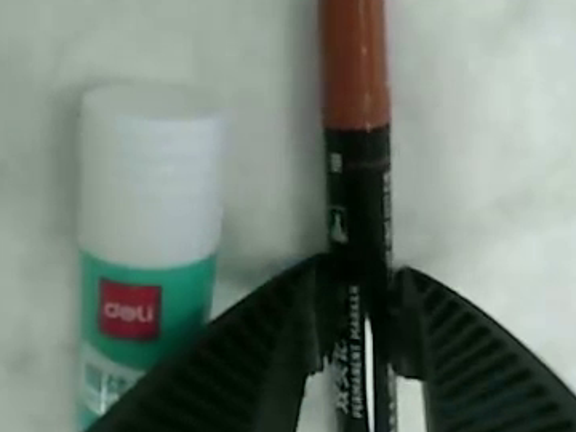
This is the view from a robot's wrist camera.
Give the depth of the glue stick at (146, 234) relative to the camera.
~116 mm
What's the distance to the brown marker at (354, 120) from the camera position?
~119 mm
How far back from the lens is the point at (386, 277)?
~125 mm
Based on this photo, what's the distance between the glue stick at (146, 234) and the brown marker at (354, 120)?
~38 mm
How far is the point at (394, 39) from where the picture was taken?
~120 mm
